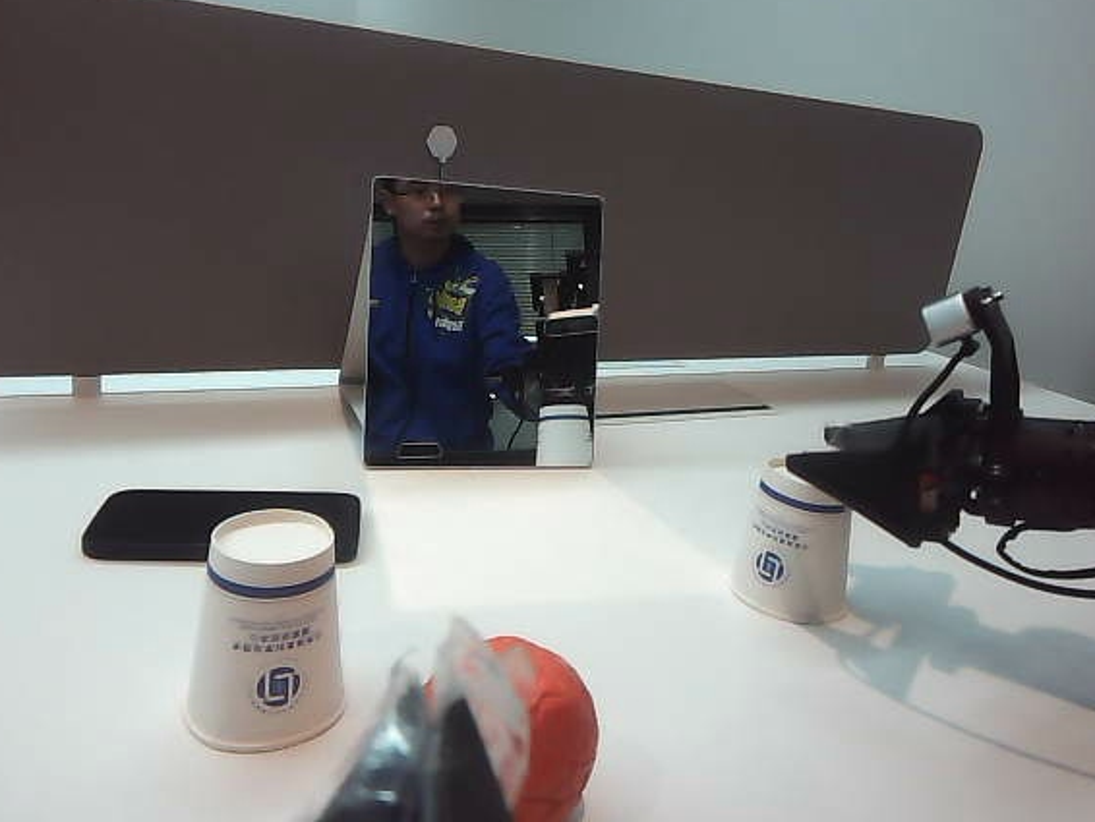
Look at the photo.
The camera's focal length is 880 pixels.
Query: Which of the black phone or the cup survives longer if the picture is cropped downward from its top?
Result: The cup.
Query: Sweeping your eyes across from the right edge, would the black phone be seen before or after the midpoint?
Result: After.
